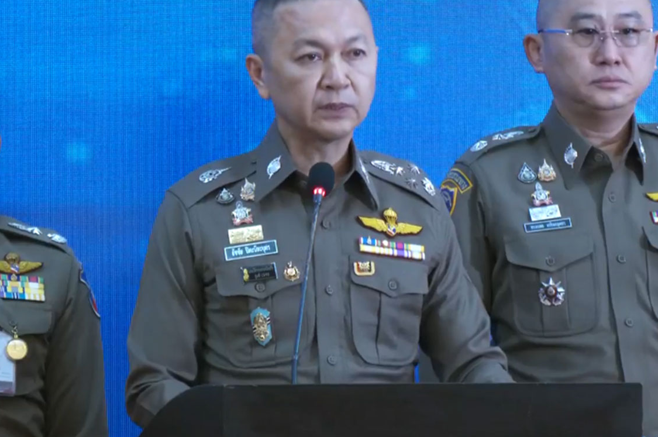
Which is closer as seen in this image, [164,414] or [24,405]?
[164,414]

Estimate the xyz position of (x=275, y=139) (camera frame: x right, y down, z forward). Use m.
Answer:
(-0.13, -0.19, 5.94)

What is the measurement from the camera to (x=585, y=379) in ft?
19.9

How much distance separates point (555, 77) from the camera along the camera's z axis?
6.46 metres

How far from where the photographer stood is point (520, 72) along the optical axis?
23.7 ft

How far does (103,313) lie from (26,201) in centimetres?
40

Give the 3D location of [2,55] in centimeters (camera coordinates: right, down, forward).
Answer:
(-95, -47, 705)

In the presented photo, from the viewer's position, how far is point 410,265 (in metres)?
5.76

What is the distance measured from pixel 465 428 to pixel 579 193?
2.46m

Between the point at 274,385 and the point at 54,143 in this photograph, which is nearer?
the point at 274,385

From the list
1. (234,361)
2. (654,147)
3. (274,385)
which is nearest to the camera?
(274,385)

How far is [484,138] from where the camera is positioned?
6664 mm

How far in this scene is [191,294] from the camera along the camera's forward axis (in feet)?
18.5

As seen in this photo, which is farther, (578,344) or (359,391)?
(578,344)

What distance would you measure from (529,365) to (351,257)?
670mm

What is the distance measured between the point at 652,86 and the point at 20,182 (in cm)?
190

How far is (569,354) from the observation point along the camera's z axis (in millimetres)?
6115

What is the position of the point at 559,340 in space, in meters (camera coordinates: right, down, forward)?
(0.58, 0.31, 6.12)

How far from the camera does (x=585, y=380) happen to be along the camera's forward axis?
19.9 feet

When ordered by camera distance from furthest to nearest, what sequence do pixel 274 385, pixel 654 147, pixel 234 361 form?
pixel 654 147 → pixel 234 361 → pixel 274 385

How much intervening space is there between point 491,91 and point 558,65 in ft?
2.71

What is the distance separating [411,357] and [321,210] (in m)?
0.41

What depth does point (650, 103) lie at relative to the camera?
7.28 metres
